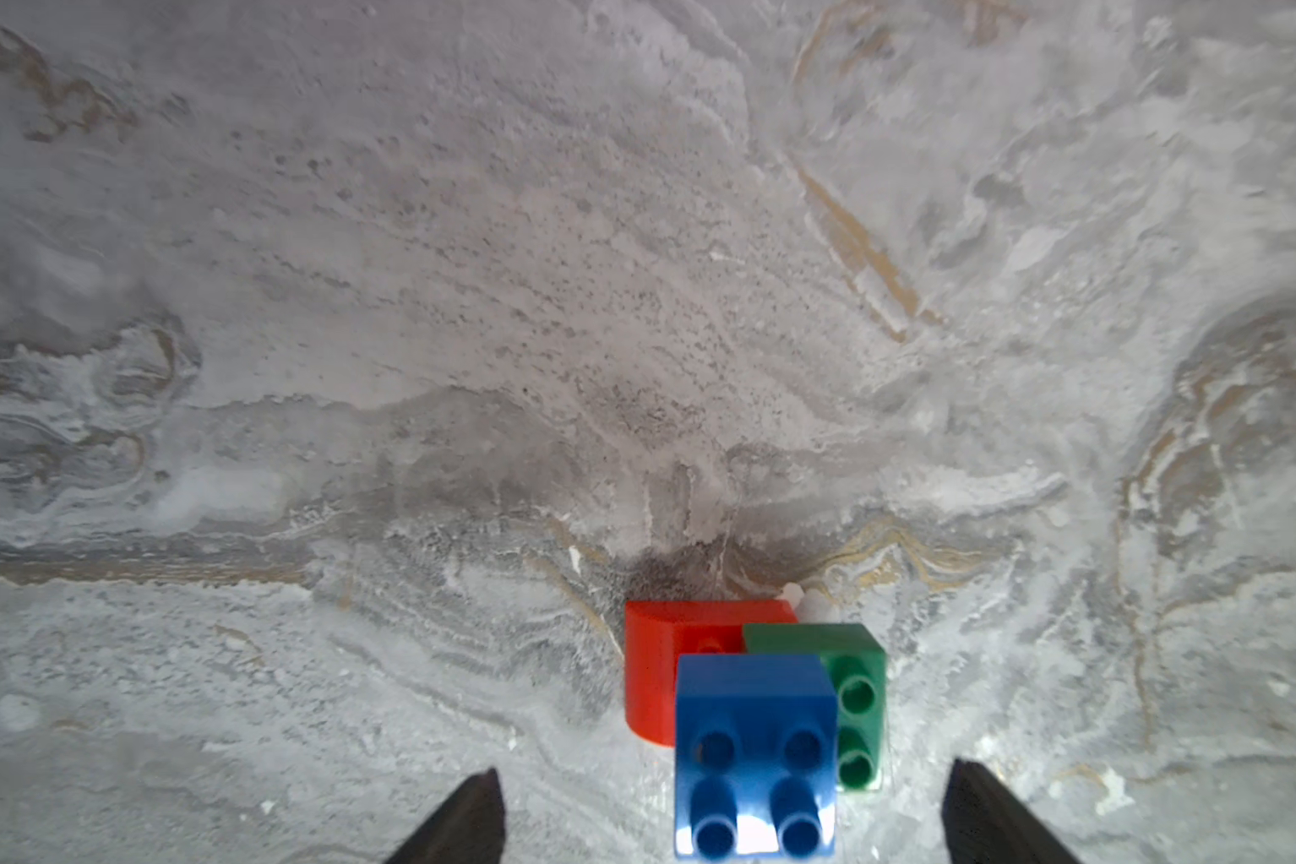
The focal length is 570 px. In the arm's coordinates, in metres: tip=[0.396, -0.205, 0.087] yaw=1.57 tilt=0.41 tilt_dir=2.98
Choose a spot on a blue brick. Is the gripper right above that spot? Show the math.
Blue brick: at (754, 757)
Where the gripper would land: (720, 752)
Gap right in the image ≈ 0.007 m
Gap up in the image ≈ -0.002 m
Image right, in the arm's axes = (cos(yaw), sin(yaw)) = (cos(1.57), sin(1.57)) = (0.001, 1.000)
Image up, in the arm's axes = (-sin(yaw), cos(yaw)) = (-1.000, 0.001)
Move = gap right × image right + gap up × image up = 0.007 × (0.001, 1.000) + (-0.002) × (-1.000, 0.001) = (0.002, 0.007) m
New position = tip + move = (0.396, -0.205) + (0.002, 0.007) = (0.398, -0.198) m
Length of the move = √(0.002² + 0.007²) = 0.007 m
Lined up (within 0.02 m)? 0.007 < 0.02, so yes
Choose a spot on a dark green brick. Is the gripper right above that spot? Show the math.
Dark green brick: at (857, 697)
Where the gripper would land: (720, 752)
Gap right in the image ≈ 0.033 m
Gap up in the image ≈ 0.000 m
Image right, in the arm's axes = (cos(yaw), sin(yaw)) = (cos(1.57), sin(1.57)) = (0.001, 1.000)
Image up, in the arm's axes = (-sin(yaw), cos(yaw)) = (-1.000, 0.001)
Move = gap right × image right + gap up × image up = 0.033 × (0.001, 1.000) + 0.000 × (-1.000, 0.001) = (0.000, 0.033) m
New position = tip + move = (0.396, -0.205) + (0.000, 0.033) = (0.396, -0.172) m
Length of the move = √(0.000² + 0.033²) = 0.033 m
Lined up (within 0.02 m)? 0.033 ≥ 0.02, so no
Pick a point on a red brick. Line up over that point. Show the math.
Red brick: at (651, 671)
Where the gripper would land: (720, 752)
Gap right in the image ≈ -0.015 m
Gap up in the image ≈ -0.001 m
Image right, in the arm's axes = (cos(yaw), sin(yaw)) = (cos(1.57), sin(1.57)) = (0.001, 1.000)
Image up, in the arm's axes = (-sin(yaw), cos(yaw)) = (-1.000, 0.001)
Move = gap right × image right + gap up × image up = -0.015 × (0.001, 1.000) + (-0.001) × (-1.000, 0.001) = (0.001, -0.015) m
New position = tip + move = (0.396, -0.205) + (0.001, -0.015) = (0.397, -0.220) m
Length of the move = √(0.001² + (-0.015)²) = 0.015 m
Lined up already (within 0.02 m)? 0.015 < 0.02, so yes
